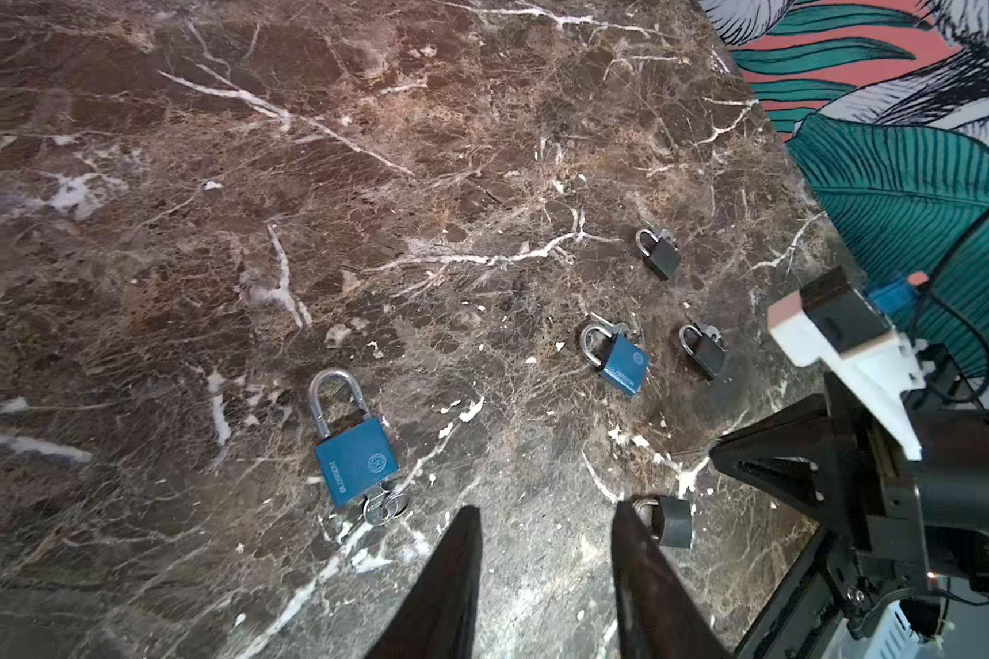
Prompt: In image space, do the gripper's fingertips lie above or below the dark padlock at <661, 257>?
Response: Below

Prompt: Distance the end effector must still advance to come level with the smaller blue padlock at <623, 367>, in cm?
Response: 20.0 cm

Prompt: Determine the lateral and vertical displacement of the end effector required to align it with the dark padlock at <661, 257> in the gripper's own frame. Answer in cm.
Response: Right 12.2 cm; down 4.5 cm

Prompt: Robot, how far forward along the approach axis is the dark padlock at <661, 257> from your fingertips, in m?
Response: 0.292 m

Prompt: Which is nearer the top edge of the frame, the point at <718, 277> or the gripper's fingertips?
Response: The point at <718, 277>

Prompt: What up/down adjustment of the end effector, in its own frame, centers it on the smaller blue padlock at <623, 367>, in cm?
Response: Down 10.0 cm

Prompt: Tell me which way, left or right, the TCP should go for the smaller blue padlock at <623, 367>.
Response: Right

